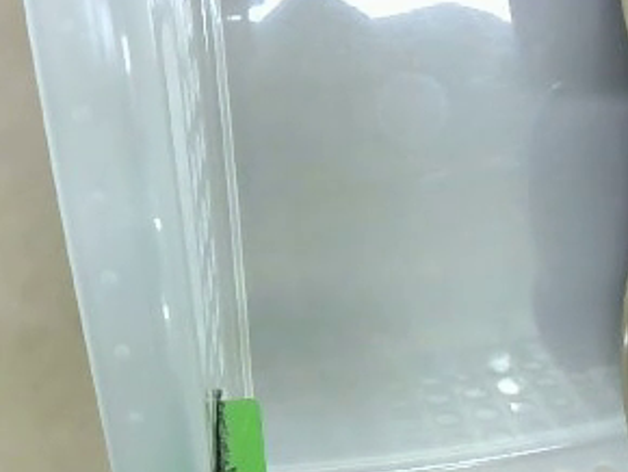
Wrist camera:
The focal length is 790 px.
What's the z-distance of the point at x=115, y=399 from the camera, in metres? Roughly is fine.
0.09 metres.
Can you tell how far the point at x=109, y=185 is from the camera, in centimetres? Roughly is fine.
8 centimetres.
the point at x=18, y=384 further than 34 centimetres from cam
No.
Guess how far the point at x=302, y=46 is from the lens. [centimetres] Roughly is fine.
16 centimetres.
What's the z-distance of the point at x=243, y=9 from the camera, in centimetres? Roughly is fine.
15 centimetres.
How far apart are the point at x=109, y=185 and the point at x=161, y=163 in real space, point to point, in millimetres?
7 millimetres.
